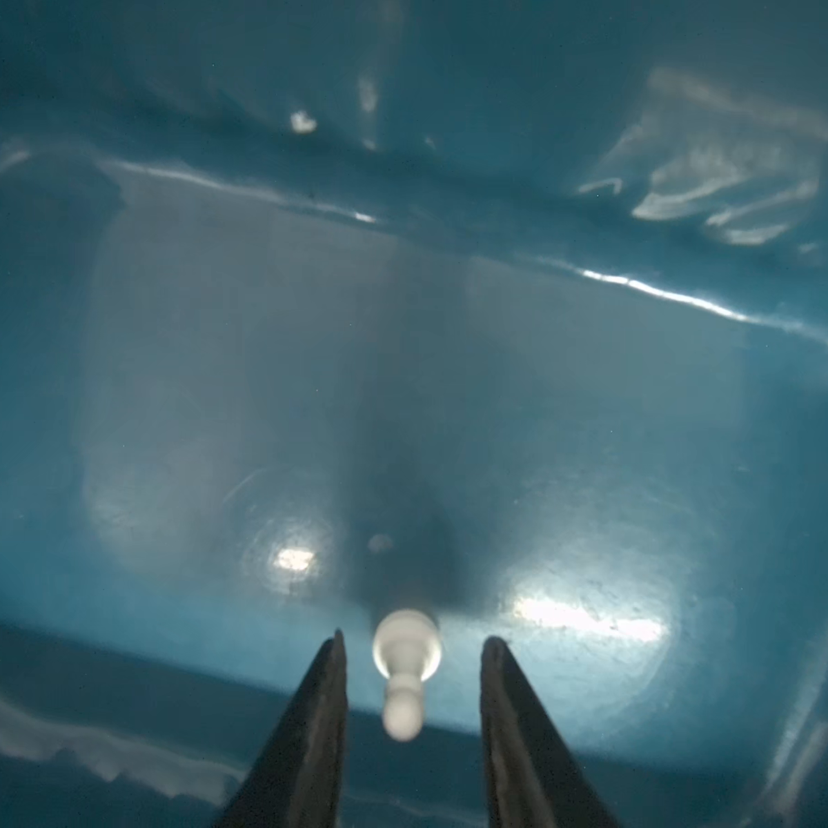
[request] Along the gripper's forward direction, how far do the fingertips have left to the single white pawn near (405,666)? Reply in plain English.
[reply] The fingertips would draw level with the single white pawn near (405,666) after a forward move of 0.006 metres.
